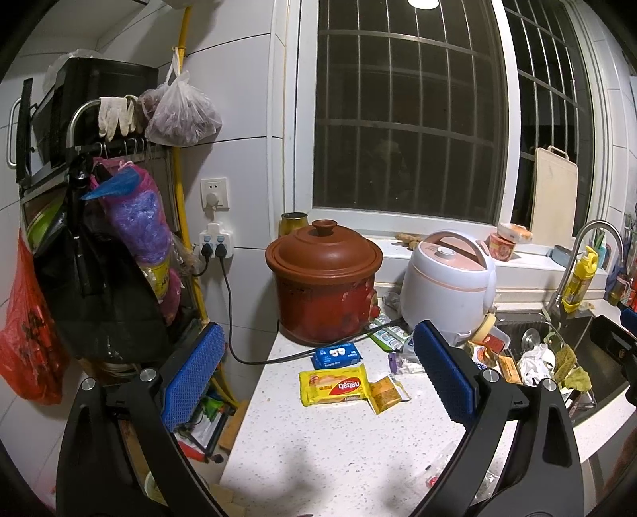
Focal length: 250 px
[INFO] camera range to point (462, 227) (millimeters): 646
[INFO] sensor-to-point (481, 228) distance (millimeters): 637
[INFO] camera depth of point (229, 256) (millimeters): 635
[INFO] point (175, 81) depth from viewpoint (millimeters): 381
[INFO] distance between point (229, 256) and point (462, 227) (millimeters): 684
[INFO] point (409, 63) z-depth (millimeters): 599
